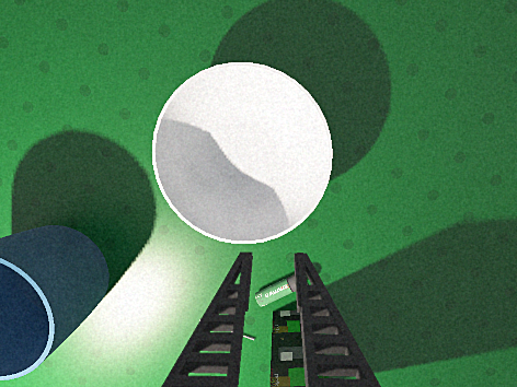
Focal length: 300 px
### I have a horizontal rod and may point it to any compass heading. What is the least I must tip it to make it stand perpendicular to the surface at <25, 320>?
4 deg.

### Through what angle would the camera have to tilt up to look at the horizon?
79 deg.

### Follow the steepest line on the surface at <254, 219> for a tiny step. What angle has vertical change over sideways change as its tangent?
51 deg.

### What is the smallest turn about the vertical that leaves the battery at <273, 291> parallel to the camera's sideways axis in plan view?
28 deg.

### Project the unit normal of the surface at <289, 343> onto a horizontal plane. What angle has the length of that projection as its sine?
90 deg.

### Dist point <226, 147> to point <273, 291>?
18 cm.

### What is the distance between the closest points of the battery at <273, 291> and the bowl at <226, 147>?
8 cm.

